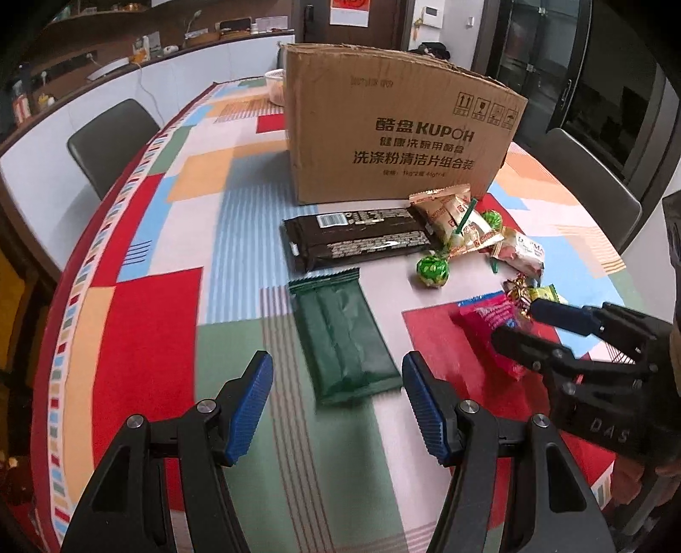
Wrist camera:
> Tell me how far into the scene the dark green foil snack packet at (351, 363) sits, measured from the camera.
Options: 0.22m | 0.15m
0.15m
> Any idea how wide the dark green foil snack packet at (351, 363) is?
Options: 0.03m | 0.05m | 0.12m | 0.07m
0.05m
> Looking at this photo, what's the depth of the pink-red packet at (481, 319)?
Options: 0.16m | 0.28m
0.16m
